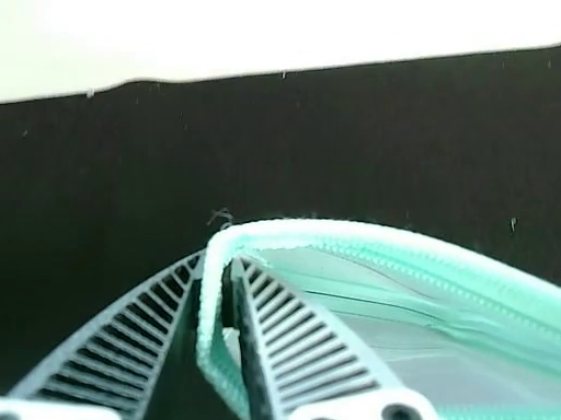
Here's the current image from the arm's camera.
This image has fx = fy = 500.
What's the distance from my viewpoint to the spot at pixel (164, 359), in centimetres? approximately 9.7 cm
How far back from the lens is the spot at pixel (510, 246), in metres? approximately 0.345 m
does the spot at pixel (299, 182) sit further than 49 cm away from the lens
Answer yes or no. no
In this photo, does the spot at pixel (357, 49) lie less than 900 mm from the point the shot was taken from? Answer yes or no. yes
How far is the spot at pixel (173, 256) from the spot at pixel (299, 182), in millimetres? approximately 105 mm
